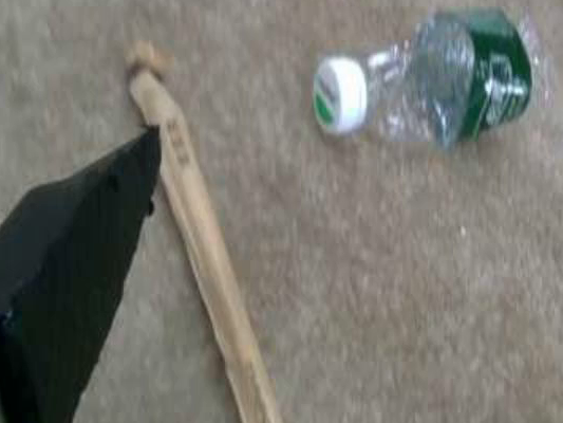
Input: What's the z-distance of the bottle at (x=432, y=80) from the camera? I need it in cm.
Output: 31.4
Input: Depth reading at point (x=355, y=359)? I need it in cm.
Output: 27.3
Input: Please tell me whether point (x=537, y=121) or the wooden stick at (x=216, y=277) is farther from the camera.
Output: point (x=537, y=121)
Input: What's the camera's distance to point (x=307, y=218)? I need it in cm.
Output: 29.0
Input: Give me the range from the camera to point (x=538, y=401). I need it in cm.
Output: 31.5
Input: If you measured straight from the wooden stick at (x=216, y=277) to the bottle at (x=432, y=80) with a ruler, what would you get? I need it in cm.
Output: 16.6
